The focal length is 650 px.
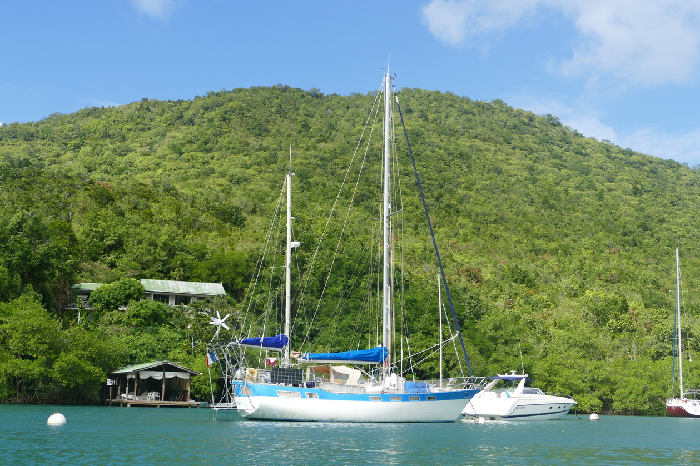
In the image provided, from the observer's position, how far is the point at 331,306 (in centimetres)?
6269

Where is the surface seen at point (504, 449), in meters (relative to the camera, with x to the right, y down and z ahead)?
(6.27, 8.80, 26.47)

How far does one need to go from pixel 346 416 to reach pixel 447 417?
578 cm

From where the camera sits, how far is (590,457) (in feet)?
80.4

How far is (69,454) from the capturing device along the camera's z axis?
21375 millimetres

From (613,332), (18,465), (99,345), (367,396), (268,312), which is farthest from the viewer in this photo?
(613,332)

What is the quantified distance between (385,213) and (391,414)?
1059 cm

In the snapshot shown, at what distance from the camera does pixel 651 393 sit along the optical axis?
58281mm

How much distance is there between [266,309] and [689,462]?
36.8 meters

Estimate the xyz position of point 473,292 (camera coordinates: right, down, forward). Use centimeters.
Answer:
(1327, 645, 7012)

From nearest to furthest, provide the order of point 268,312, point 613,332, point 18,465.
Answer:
point 18,465
point 268,312
point 613,332

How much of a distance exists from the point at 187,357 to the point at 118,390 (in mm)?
5716

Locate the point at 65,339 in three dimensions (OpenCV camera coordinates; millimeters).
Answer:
(-19595, 7310, 44906)

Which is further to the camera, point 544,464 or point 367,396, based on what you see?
point 367,396

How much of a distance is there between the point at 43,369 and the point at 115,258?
34192 mm

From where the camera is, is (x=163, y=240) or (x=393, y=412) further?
(x=163, y=240)

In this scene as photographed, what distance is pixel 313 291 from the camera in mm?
65500

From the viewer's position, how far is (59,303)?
61.6m

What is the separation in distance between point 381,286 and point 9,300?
34672 millimetres

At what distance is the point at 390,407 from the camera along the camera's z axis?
3372cm

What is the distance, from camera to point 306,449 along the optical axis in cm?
2372

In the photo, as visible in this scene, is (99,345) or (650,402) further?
(650,402)

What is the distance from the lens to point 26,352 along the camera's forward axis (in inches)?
1700
